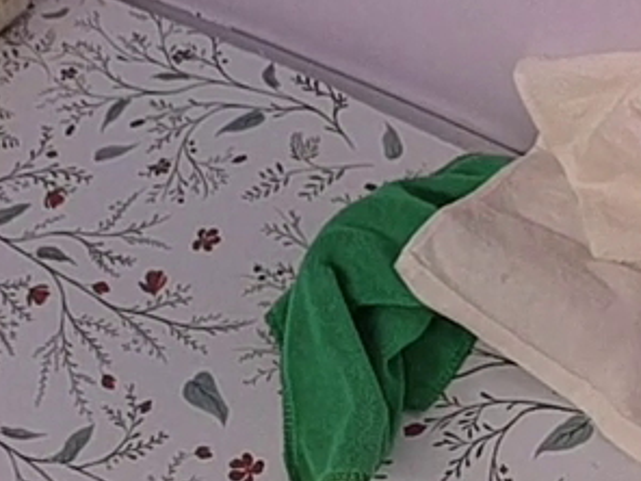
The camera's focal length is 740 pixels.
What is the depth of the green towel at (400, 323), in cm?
36.6
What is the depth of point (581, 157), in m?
0.39
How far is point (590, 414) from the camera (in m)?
0.33
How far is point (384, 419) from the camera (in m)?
0.32
